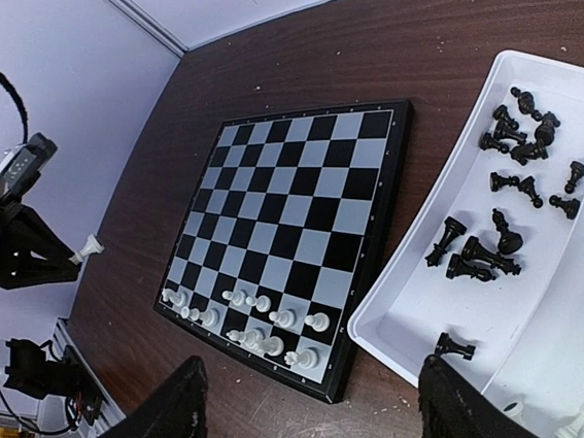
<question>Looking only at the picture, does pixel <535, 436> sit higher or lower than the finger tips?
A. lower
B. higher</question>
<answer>A.</answer>
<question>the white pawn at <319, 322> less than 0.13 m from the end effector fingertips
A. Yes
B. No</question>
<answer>B.</answer>
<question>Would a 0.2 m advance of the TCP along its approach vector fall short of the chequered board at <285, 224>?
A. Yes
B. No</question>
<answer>A.</answer>
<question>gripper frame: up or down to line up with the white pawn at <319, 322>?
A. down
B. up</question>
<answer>A.</answer>
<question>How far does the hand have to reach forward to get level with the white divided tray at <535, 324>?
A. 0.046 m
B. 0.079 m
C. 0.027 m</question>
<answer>B.</answer>
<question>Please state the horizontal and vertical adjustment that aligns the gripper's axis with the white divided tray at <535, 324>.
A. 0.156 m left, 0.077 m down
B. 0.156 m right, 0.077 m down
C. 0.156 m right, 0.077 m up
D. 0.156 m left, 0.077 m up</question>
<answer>B.</answer>
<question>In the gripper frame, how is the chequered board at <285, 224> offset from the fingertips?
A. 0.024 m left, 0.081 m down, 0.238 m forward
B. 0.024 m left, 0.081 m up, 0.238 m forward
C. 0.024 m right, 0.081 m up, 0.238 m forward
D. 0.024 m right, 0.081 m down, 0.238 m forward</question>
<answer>A.</answer>
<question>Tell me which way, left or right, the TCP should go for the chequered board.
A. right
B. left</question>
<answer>B.</answer>
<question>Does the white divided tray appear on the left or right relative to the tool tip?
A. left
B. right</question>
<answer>B.</answer>
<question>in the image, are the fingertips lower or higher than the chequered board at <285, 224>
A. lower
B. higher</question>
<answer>A.</answer>
